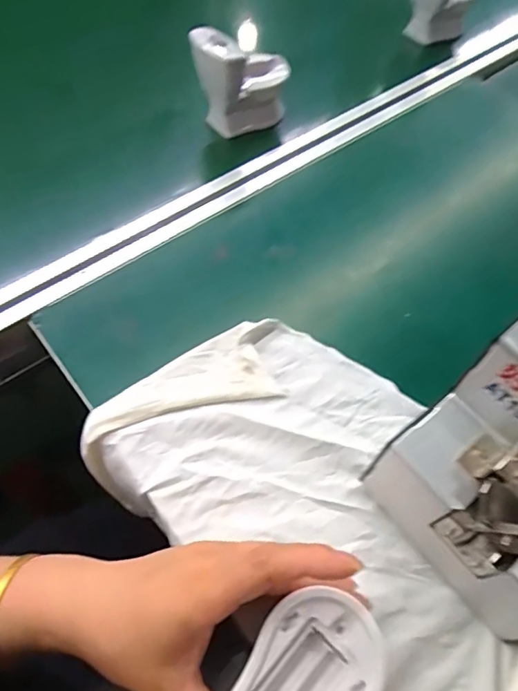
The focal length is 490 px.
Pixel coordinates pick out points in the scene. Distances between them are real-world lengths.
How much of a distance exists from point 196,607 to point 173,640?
0.020 meters

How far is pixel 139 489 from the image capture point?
13.46 inches

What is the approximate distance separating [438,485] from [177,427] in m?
0.183

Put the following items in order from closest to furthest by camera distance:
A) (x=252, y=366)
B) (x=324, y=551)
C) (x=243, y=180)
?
(x=324, y=551), (x=252, y=366), (x=243, y=180)

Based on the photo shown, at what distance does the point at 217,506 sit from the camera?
336mm

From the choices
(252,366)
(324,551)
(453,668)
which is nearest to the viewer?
(324,551)

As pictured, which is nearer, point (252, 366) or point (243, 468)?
point (243, 468)

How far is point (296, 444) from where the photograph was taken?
36.0 centimetres

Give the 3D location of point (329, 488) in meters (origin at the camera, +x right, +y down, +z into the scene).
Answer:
(0.049, 0.101, 0.343)

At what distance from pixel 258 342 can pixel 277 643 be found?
8.46 inches

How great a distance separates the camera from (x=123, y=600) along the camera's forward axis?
10.17 inches

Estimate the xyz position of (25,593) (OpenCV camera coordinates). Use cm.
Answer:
(-13.1, 13.9, 27.5)

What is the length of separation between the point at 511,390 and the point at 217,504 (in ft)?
0.652

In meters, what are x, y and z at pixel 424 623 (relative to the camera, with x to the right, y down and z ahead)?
(0.102, 0.171, 0.301)

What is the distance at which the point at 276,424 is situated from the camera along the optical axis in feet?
1.197

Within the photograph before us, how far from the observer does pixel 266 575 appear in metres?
0.242

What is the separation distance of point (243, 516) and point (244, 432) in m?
0.059

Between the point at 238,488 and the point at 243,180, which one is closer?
the point at 238,488

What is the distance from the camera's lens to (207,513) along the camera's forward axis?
0.333m

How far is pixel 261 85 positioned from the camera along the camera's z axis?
0.529m

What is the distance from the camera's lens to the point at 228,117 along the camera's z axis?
52.8cm

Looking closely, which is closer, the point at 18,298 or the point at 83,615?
the point at 83,615
